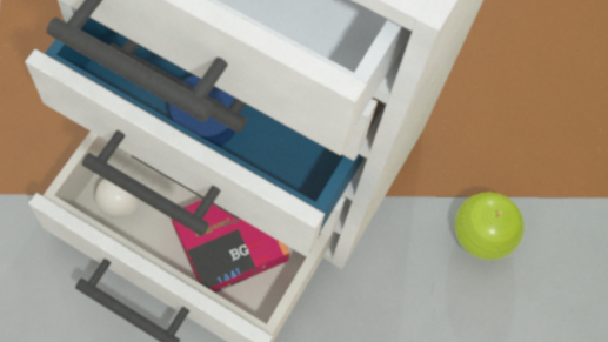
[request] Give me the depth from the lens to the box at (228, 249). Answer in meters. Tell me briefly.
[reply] 0.832 m from the camera.
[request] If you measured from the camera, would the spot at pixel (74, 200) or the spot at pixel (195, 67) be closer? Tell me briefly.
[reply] The spot at pixel (195, 67).
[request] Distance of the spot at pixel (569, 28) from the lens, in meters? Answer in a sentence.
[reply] I'd estimate 0.990 m.
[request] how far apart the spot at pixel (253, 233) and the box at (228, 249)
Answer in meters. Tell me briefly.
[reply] Estimated: 0.027 m.
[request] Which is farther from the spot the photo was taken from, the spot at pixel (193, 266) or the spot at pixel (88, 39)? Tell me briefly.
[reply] The spot at pixel (193, 266), I'd say.
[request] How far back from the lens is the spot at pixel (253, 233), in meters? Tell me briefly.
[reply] Roughly 0.839 m.
